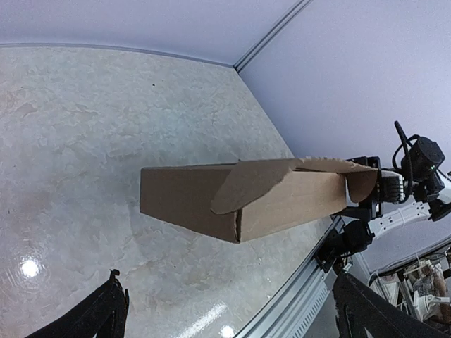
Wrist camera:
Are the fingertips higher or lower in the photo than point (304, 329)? higher
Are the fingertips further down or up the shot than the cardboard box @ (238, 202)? down
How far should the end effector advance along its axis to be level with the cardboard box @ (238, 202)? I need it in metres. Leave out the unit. 0.10
